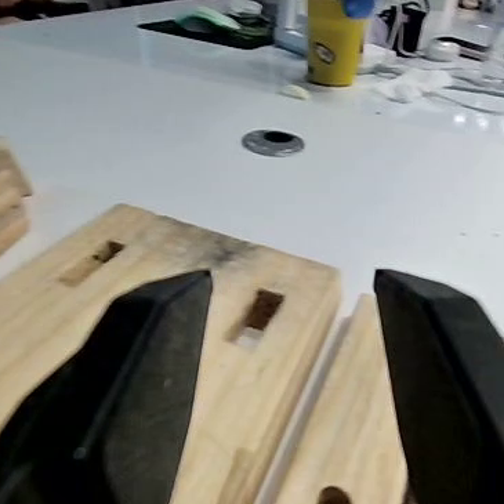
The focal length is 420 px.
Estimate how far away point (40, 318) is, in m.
0.172
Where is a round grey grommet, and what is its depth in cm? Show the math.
Pixel: (269, 144)
Endpoints: (242, 143), (304, 143)
Apparent size = 304 - 242 = 62 px
Physical size ≈ 5.9 cm
Distance = focal length × physical size / apparent size = 420 × 5.9 / 62 = 40.0 cm
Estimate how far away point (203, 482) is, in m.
0.127
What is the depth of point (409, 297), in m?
0.077
